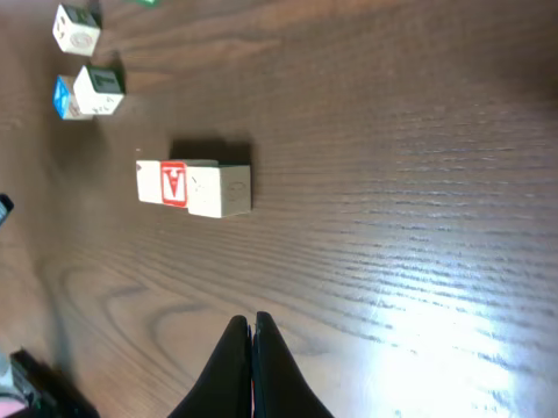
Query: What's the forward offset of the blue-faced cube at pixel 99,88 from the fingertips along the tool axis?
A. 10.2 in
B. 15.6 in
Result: A.
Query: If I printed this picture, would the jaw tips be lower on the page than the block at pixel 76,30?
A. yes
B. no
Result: A.
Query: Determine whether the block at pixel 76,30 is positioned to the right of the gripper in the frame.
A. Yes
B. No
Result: B.
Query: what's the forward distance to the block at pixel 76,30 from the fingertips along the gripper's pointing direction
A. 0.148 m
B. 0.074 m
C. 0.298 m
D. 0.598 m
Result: C.
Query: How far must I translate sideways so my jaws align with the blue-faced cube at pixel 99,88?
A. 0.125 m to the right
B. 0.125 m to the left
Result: B.
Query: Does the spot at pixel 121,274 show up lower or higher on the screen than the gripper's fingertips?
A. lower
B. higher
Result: B.
